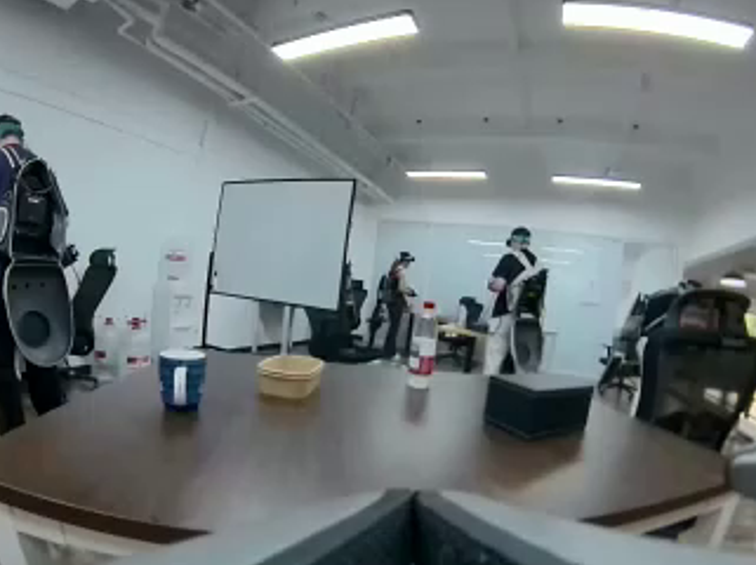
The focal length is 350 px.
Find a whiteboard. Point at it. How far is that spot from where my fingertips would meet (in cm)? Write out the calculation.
Where the fingertips would meet: pixel (427, 480), depth ≈ 11.0 cm
Whiteboard: pixel (283, 231), depth ≈ 256.0 cm
Ahead = object depth - fingertip depth = 256.0 - 11.0 = 245.0 cm
Right of the fingertips ≈ -90.2 cm
Down from the fingertips ≈ -69.4 cm
Straight-line distance = sqrt(ahead^2 + right^2 + down^2) = sqrt(245.0^2 + (-90.2)^2 + (-69.4)^2) = 270.1 cm
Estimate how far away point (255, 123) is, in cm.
416.7
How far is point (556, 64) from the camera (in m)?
3.593
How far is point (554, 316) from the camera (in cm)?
571.7
